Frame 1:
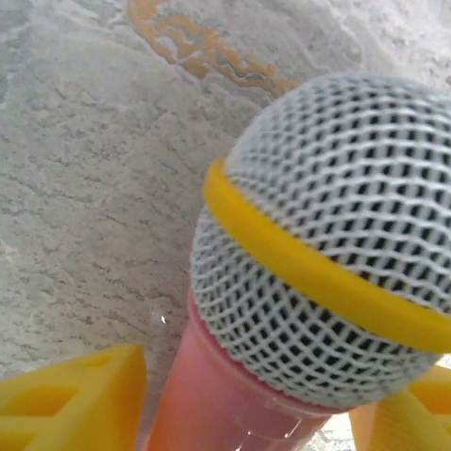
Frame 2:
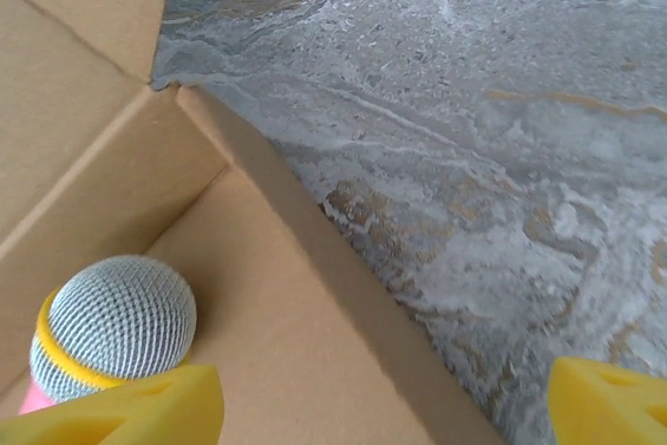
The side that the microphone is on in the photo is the left.
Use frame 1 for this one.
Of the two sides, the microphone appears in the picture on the right.
